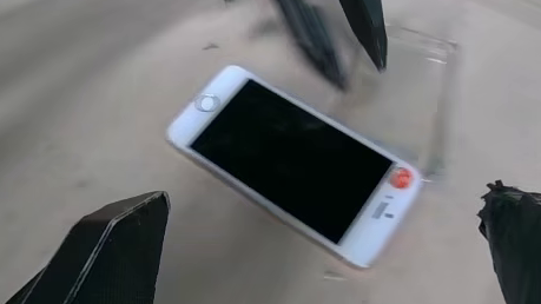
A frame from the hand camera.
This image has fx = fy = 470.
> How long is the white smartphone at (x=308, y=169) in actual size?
4.9 in or so.
